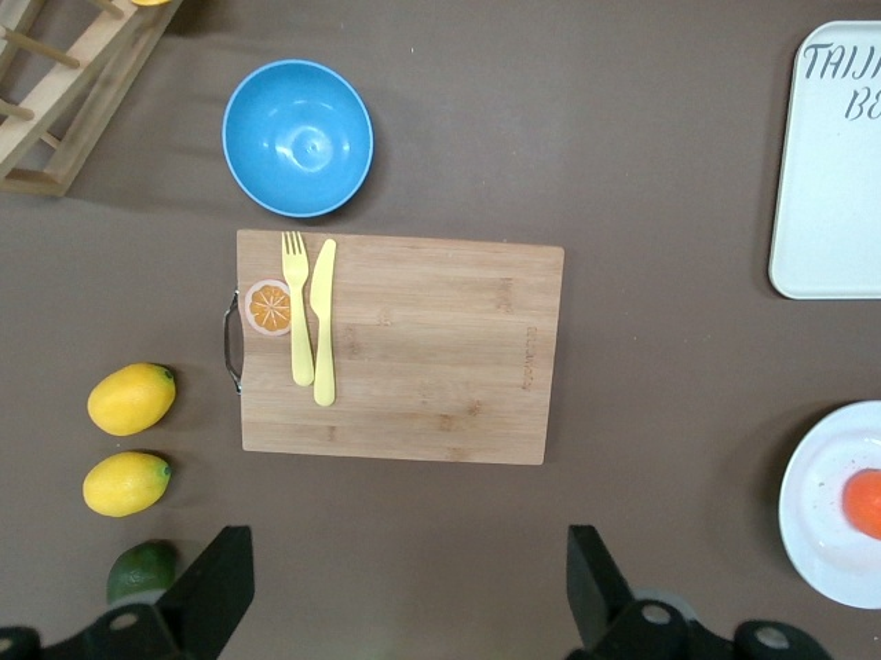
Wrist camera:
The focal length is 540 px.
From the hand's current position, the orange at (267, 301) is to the left.
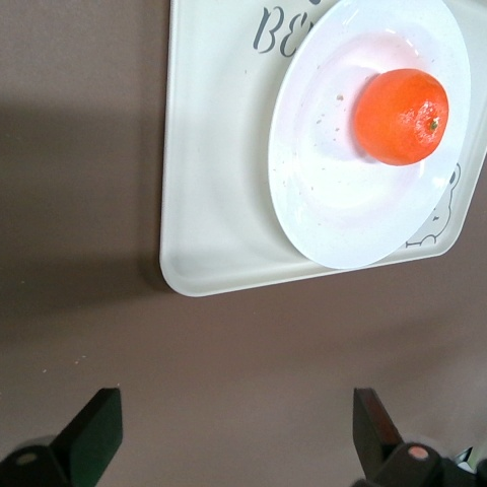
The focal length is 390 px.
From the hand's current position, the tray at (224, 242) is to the left.
